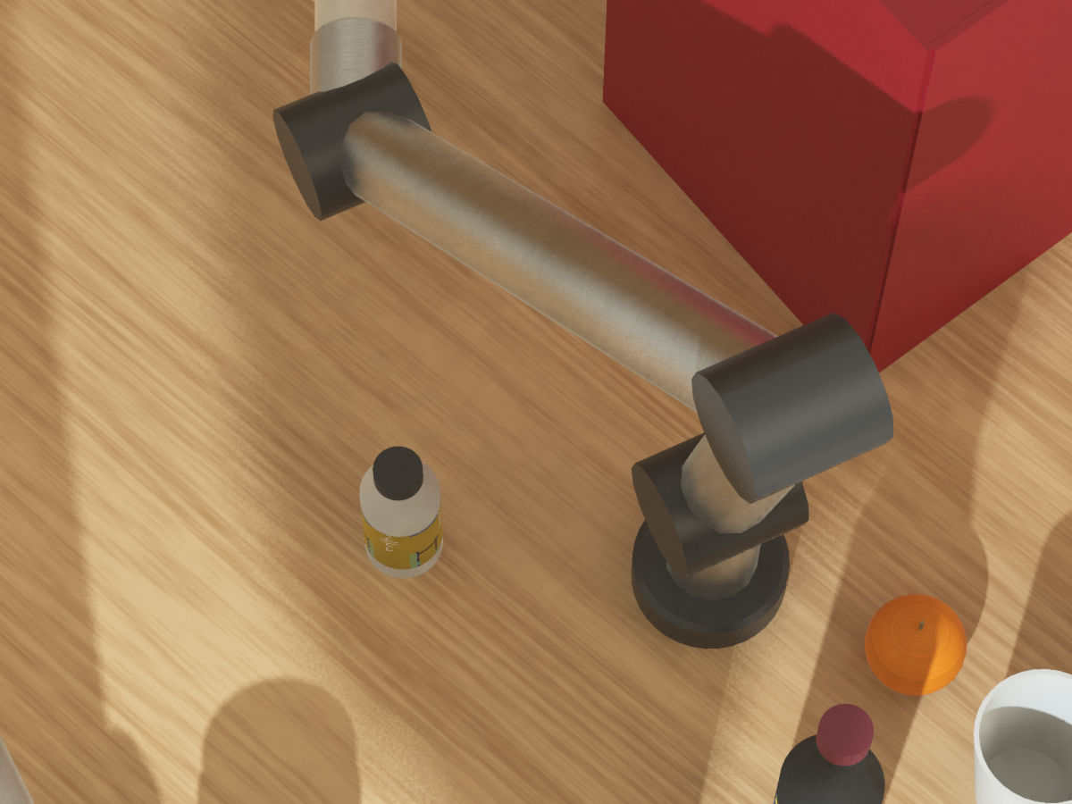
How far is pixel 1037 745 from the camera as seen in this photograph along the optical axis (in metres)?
2.077

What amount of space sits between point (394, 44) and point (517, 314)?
20.1 centimetres

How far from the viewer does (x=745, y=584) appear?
2.090 metres

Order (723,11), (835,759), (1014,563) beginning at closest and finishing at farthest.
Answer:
1. (835,759)
2. (723,11)
3. (1014,563)

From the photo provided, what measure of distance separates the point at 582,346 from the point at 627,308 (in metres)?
0.354

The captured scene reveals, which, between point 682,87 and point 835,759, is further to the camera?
point 682,87

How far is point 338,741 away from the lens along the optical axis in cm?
208.8

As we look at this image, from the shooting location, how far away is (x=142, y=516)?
2.149 meters

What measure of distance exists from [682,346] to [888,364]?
0.413 meters

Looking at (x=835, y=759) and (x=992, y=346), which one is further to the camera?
(x=992, y=346)

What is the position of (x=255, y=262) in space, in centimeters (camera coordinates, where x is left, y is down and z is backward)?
(18.3, -9.1, -222.3)

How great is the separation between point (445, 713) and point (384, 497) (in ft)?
0.484

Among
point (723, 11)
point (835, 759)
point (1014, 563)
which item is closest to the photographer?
point (835, 759)

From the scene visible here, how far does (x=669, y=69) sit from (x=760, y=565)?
0.315 m

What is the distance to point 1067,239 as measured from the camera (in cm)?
223.1

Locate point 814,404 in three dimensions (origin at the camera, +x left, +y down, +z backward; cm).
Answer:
(-14.2, 0.1, -173.8)

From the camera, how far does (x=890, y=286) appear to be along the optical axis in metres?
2.066

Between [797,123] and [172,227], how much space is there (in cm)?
45.2

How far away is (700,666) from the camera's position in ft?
6.918

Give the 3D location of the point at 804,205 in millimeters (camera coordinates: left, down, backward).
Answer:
(-164, -120, -2081)

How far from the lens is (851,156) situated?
1973mm

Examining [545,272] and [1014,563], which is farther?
[1014,563]

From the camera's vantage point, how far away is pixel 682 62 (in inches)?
83.04
